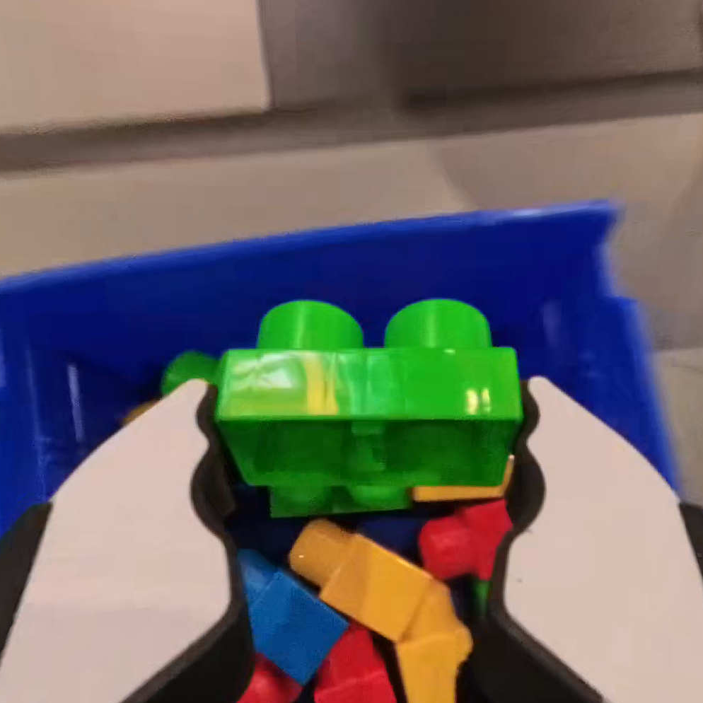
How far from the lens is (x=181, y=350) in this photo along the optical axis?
9.78 inches

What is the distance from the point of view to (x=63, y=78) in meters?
0.317

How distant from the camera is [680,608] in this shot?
0.067 m

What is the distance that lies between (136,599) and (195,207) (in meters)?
0.258

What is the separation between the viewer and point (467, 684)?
0.725ft

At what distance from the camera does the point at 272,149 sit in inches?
12.25

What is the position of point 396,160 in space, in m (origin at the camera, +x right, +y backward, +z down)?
(0.024, -0.311, -0.095)

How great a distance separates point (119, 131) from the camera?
0.311 m

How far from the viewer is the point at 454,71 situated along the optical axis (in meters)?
0.322

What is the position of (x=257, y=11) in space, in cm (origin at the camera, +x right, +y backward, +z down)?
(-4.8, -32.8, -17.4)

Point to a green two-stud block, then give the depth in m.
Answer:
(368, 409), 0.114 m

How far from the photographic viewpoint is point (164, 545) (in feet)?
0.260
